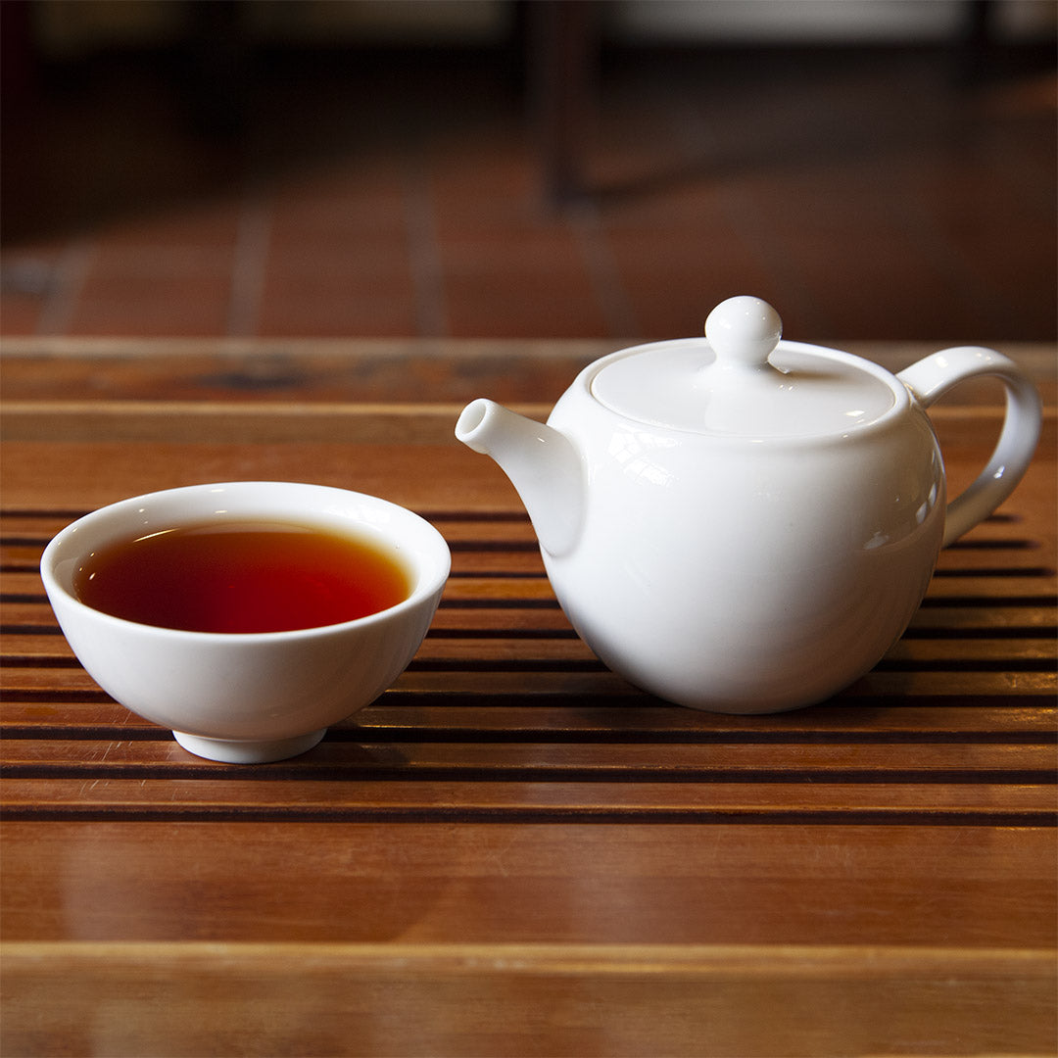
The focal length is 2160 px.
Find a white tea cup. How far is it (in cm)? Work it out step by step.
Pixel: (250, 665)
Opposite edges: (66, 634), (434, 611)
Span in pixels = sqrt((434 - 66)**2 + (634 - 611)**2) = 369 px
True span ~ 8.2 cm
Depth = focal length * true span / span in pixels = 2160 * 8.2 / 369 = 48.0 cm
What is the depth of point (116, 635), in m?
0.47
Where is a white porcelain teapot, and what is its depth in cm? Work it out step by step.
Pixel: (748, 504)
Opposite edges: (537, 526), (1023, 471)
Span in pixels = sqrt((1023 - 537)**2 + (526 - 471)**2) = 489 px
True span ~ 11.5 cm
Depth = focal length * true span / span in pixels = 2160 * 11.5 / 489 = 50.8 cm
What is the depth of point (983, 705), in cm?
53.4
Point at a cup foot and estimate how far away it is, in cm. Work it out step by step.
Pixel: (248, 747)
Opposite edges: (184, 748), (321, 738)
Span in pixels = sqrt((321 - 184)**2 + (748 - 738)**2) = 137 px
True span ~ 3.2 cm
Depth = focal length * true span / span in pixels = 2160 * 3.2 / 137 = 50.5 cm
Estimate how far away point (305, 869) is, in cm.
46.7
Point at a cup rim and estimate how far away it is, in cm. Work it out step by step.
Pixel: (117, 509)
Opposite edges: (40, 559), (450, 563)
Span in pixels = sqrt((450 - 40)**2 + (563 - 559)**2) = 410 px
True span ~ 9.4 cm
Depth = focal length * true span / span in pixels = 2160 * 9.4 / 410 = 49.5 cm
